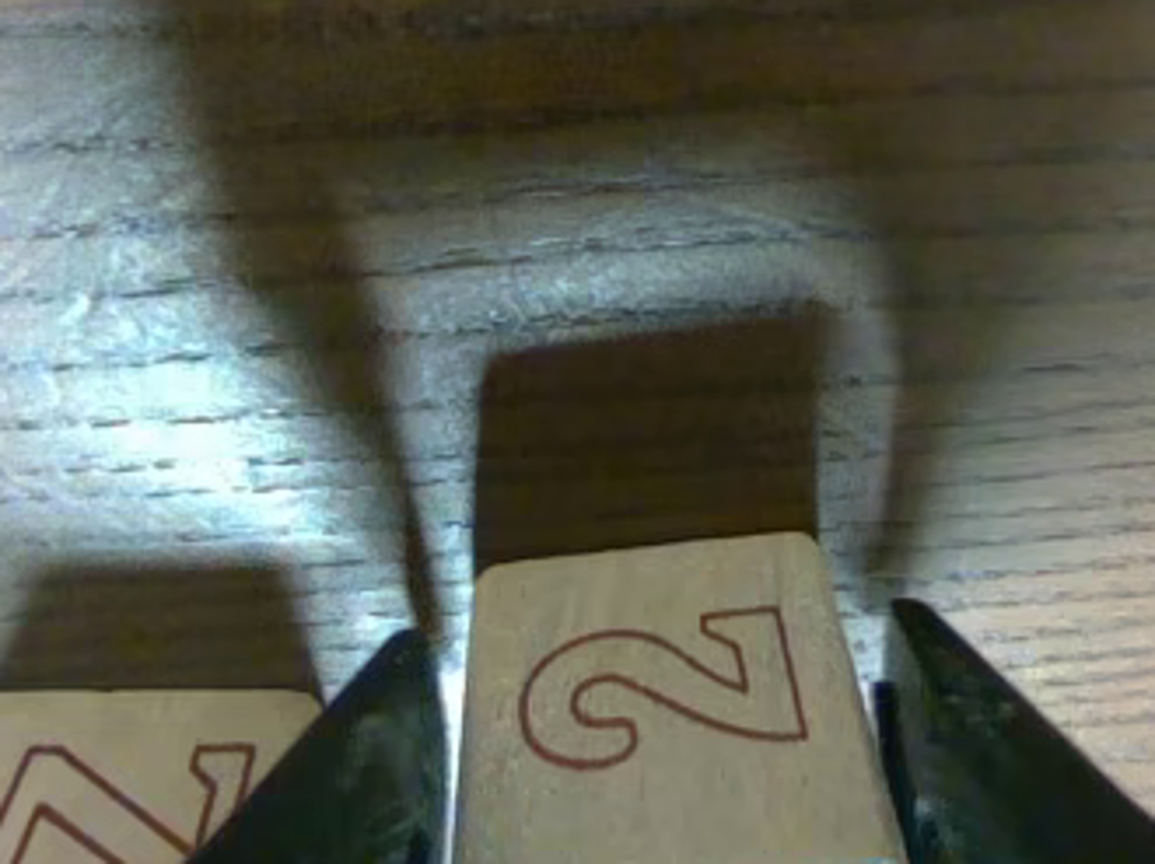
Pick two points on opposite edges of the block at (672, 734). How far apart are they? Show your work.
True size ≈ 2.9 cm
Endpoints: (463, 734), (869, 734)
Apparent size = 869 - 463 = 406 px
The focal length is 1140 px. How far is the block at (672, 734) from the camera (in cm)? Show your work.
Depth = focal length * true size / apparent size = 1140 * 2.9 / 406 = 8.1 cm
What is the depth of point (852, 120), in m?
0.077
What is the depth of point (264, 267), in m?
0.079
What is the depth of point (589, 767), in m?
0.078
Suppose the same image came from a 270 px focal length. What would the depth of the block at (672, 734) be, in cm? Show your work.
Depth = focal length * true size / apparent size = 270 * 2.9 / 406 = 1.9 cm
